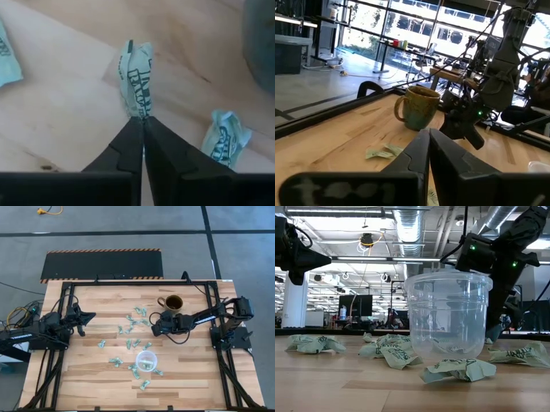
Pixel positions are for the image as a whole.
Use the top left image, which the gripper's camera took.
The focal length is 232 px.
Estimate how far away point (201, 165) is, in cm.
6.2
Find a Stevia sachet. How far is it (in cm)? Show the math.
Location: (136, 87)
Edges: (119, 78), (149, 79)
Span in pixels = sqrt((149 - 119)^2 + (79 - 78)^2) = 30 px
Actual span ≈ 1.6 cm
Depth = focal length * actual span / span in pixels = 232 * 1.6 / 30 = 12.4 cm
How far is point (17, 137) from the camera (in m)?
0.120
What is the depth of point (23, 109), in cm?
12.4
